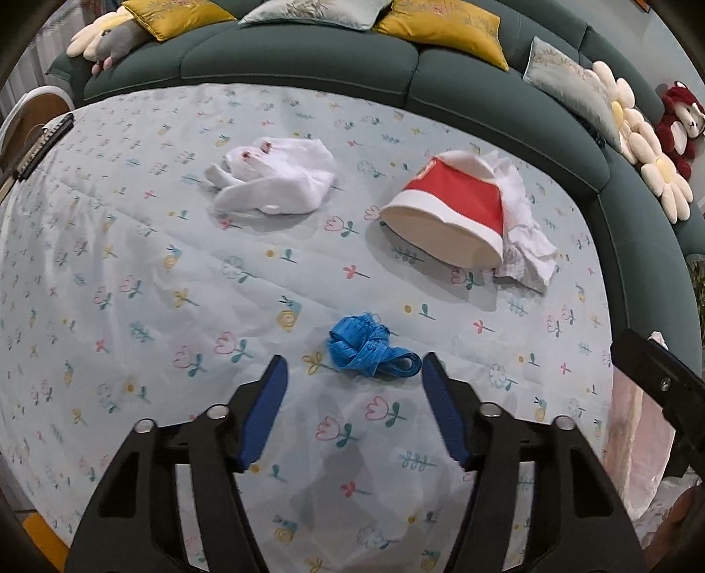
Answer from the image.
is the red paper cup at [454, 212] down or up from the crumpled blue strip at [368, 346] in the frame
up
Is the crumpled blue strip at [368, 346] narrower than 2 inches or not? True or false?
true
